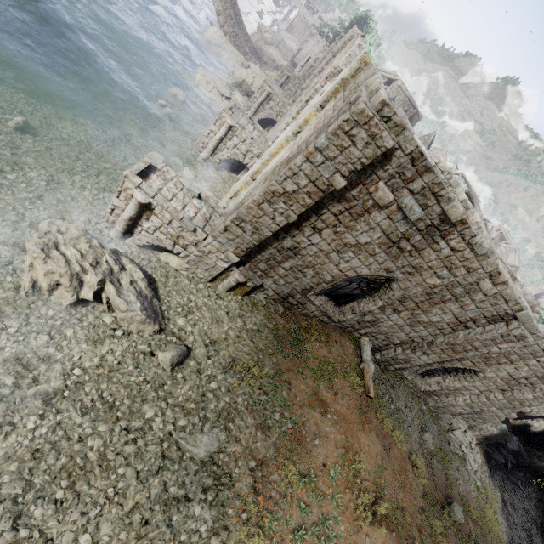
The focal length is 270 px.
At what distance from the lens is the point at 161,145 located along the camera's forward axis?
16375 mm

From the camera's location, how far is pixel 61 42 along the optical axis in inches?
634

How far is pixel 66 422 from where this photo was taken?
682 cm

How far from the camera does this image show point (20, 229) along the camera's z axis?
29.7 feet

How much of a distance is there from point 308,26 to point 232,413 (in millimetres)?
100923

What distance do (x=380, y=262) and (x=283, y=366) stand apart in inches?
205

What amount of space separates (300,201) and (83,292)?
7148 millimetres

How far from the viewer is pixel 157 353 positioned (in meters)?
8.82

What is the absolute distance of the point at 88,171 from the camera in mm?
12180

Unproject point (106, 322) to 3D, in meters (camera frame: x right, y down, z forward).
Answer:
(-5.28, 1.61, 8.68)

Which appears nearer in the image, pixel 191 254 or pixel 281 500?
pixel 281 500

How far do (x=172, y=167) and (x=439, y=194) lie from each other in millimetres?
13870

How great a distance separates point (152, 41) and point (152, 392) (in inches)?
1136

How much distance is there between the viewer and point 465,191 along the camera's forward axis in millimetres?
16391

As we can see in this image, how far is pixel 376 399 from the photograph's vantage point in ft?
36.1

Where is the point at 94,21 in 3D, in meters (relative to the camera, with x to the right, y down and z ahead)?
(-12.58, -17.77, 19.31)

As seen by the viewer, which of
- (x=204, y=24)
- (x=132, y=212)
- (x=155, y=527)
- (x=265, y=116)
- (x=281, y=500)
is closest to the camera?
(x=155, y=527)

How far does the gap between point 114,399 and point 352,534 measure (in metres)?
7.57

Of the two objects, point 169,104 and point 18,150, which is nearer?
point 18,150

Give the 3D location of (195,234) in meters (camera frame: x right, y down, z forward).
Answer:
(-2.83, -1.41, 10.12)

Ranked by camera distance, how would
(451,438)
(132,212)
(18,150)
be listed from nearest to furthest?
(132,212)
(18,150)
(451,438)

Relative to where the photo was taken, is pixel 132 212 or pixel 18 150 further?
pixel 18 150

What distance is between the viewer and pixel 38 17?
15.9 metres
